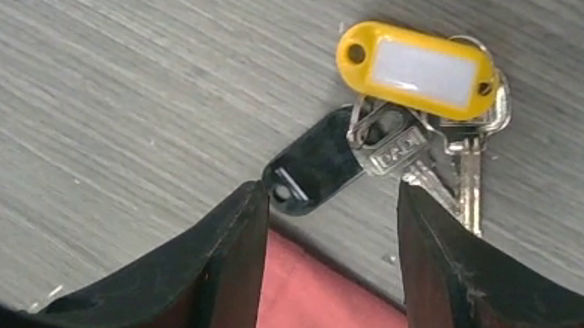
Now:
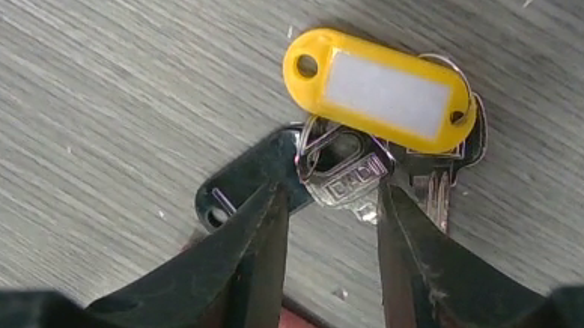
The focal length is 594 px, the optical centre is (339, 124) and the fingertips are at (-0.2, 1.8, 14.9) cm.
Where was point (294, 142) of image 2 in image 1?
[347, 120]
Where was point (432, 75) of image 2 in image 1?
[462, 54]
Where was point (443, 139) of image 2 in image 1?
[472, 107]
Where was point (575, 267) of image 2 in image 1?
out of view
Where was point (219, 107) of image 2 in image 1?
[282, 96]
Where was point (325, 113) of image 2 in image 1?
[373, 92]
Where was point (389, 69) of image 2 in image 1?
[425, 51]
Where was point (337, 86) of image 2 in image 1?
[382, 69]
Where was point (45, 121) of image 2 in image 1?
[133, 118]
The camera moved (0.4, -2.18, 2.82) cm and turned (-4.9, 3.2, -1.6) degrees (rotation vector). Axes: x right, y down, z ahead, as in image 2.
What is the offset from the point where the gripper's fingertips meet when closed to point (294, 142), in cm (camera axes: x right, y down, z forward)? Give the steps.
Same point in image 1: (347, 120)
Lens distortion: small
With the camera's turn undone = (347, 120) rotated by (4.9, -3.2, 1.6) degrees = (315, 69)
Shift in y = 69 - 142 = -73 px
Pixels from centre = 69 - 124 = -55 px
Depth = (focal length × move down - pixels from centre × move ahead) / shift = (594 × (-2.18) - (-55) × 2.82) / (-73) = (-1294.92 - (-155.1)) / (-73) = -1139.82 / (-73) = 15.6 cm
Right of the camera = (x - centre x) × depth / focal length = (294 - 339) × 15.6 / 594 = -1.2 cm
Down from the camera = (y - centre y) × depth / focal length = (142 - 124) × 15.6 / 594 = 0.5 cm
From the fingertips = (right, down, depth) - fingertips = (-1.2, 0.5, 15.6) - (-0.2, 1.8, 14.9) = (-1.0, -1.3, 0.7) cm
Between the fingers? maybe
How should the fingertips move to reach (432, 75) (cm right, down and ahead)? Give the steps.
Same point in image 1: (462, 54)
Lens distortion: small
With the camera's turn undone = (462, 54) rotated by (4.9, -3.2, 1.6) degrees = (432, 6)
Shift in y = 6 - 75 = -69 px
Pixels from centre = 6 - 124 = -118 px
Depth = (focal length × move down - pixels from centre × move ahead) / shift = (594 × (-2.18) - (-118) × 2.82) / (-69) = (-1294.92 - (-332.76)) / (-69) = -962.16 / (-69) = 13.9 cm
Right of the camera = (x - centre x) × depth / focal length = (432 - 339) × 13.9 / 594 = 2.2 cm
Down from the camera = (y - centre y) × depth / focal length = (75 - 124) × 13.9 / 594 = -1.1 cm
From the fingertips = (right, down, depth) - fingertips = (2.2, -1.1, 13.9) - (-0.2, 1.8, 14.9) = (2.4, -2.9, -1.0) cm
Between the fingers? no
